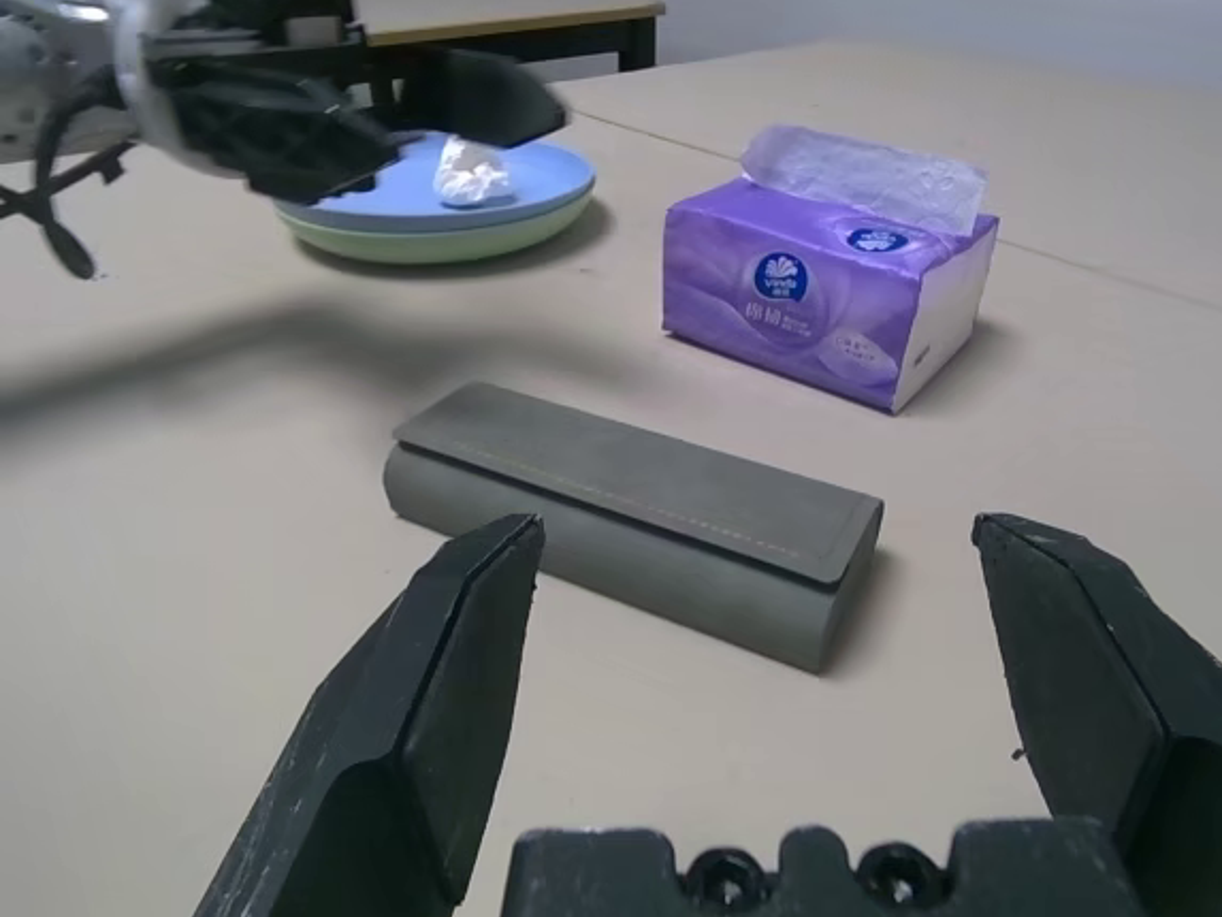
After turning this image 90 degrees to the left, is the white tissue wad in the bottom or top half? Answer in JSON.
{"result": "top"}
Turn this picture through a half turn: is the pale green plate located at [423, 248] then on the right or left of it? Answer in JSON.
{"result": "right"}
Would rotating the camera to the right push the white tissue wad further from the centre of view? Answer in JSON.
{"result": "no"}
